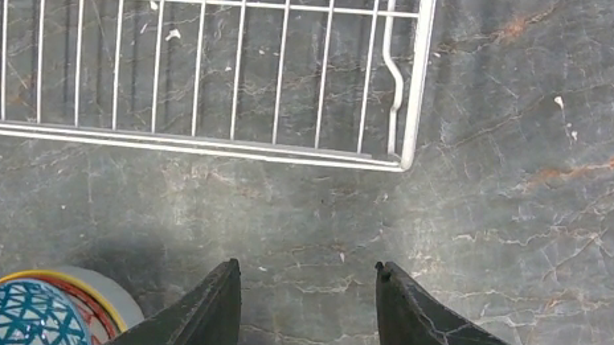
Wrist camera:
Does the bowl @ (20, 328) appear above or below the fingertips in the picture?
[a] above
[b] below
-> b
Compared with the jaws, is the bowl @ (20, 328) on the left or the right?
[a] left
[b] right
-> a
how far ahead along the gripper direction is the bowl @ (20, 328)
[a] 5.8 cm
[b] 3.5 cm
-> a
